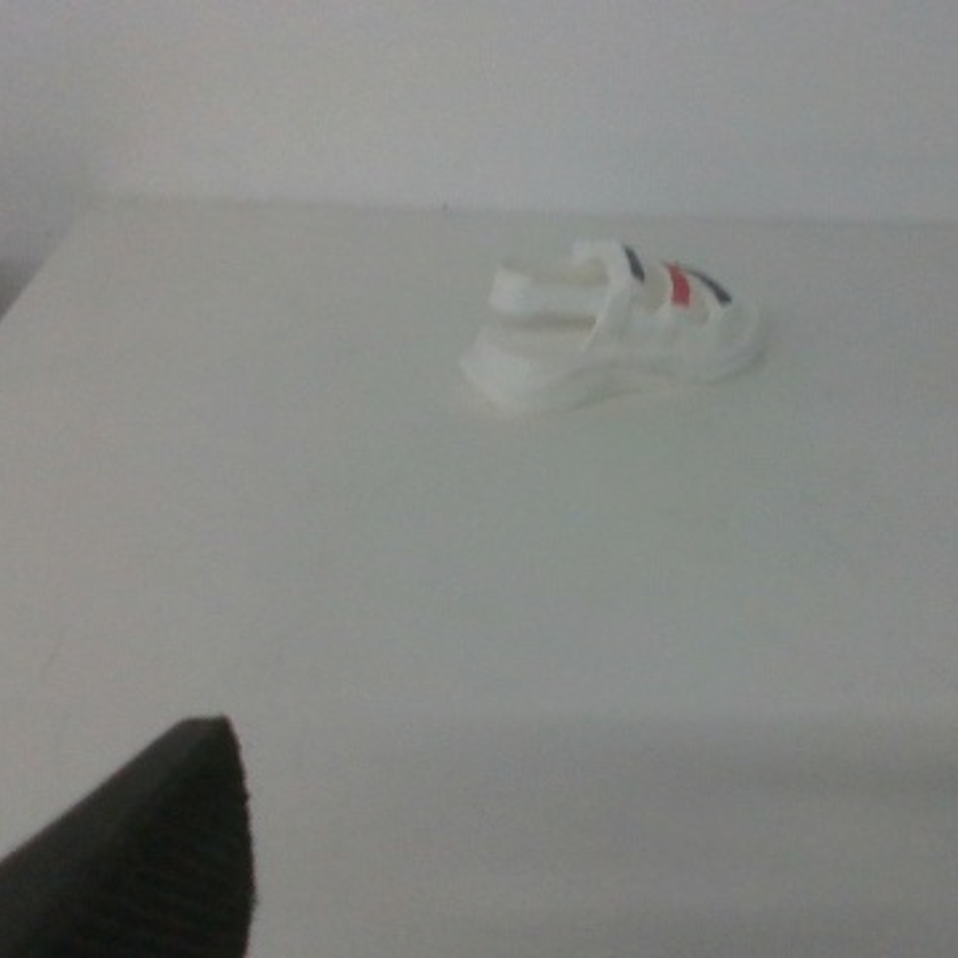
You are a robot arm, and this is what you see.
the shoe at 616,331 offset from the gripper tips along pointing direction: 13.8 inches
